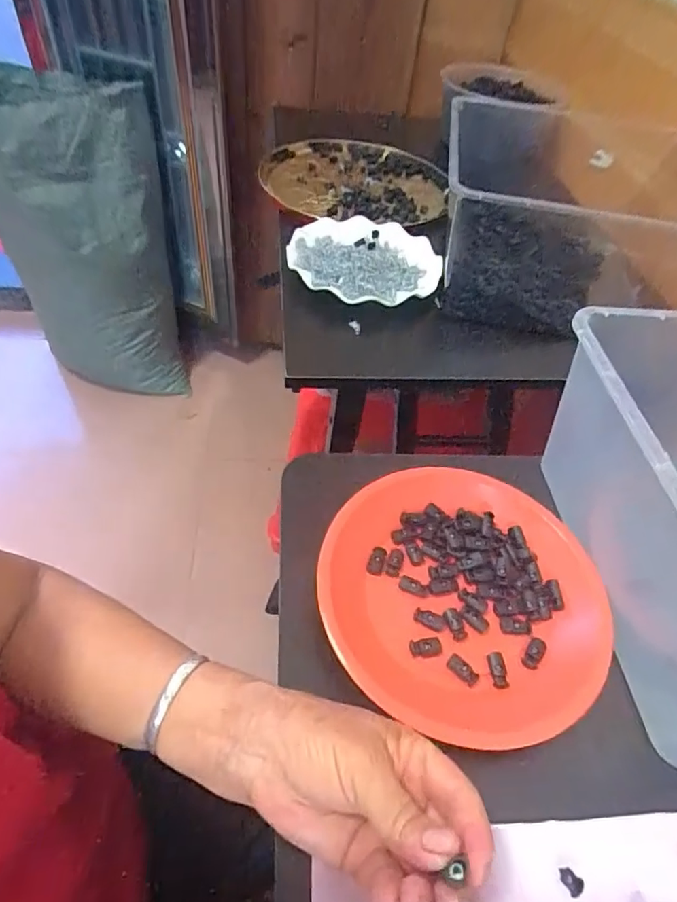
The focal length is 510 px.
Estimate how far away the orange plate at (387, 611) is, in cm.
35.9
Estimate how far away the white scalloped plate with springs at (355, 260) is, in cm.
63.1
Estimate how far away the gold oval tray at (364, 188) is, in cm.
81.7
